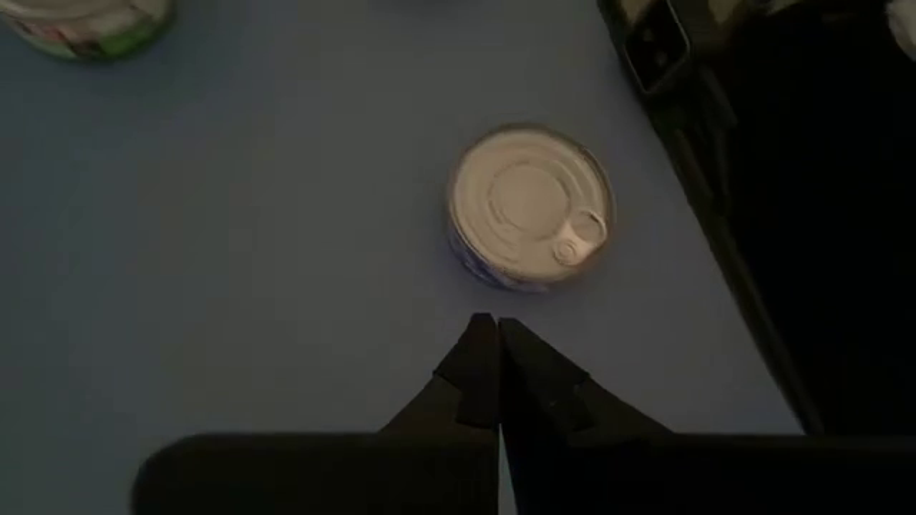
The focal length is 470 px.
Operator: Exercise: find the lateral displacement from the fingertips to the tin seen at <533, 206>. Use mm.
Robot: 26mm to the right
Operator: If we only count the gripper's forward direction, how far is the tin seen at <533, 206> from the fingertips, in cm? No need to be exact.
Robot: approximately 13cm
